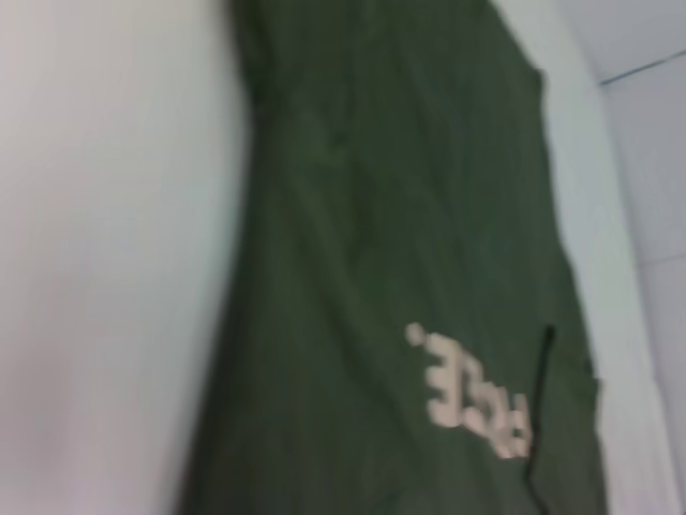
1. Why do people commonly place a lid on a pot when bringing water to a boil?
A lid traps heat, which helps the water boil sooner.
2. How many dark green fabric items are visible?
Only one.
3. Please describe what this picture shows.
The picture is a blurry view of a dark green fabric item, apparently a garment, with pale lettering and a thin dark cord, lying on a whitish surface.
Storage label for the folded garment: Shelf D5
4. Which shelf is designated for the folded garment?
The folded garment is designated for shelf D5.
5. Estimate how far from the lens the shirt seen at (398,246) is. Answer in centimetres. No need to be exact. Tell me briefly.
About 39 centimetres from the camera.
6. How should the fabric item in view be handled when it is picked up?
It should be grasped gently and lifted slowly so that the cloth does not snag or bunch up.
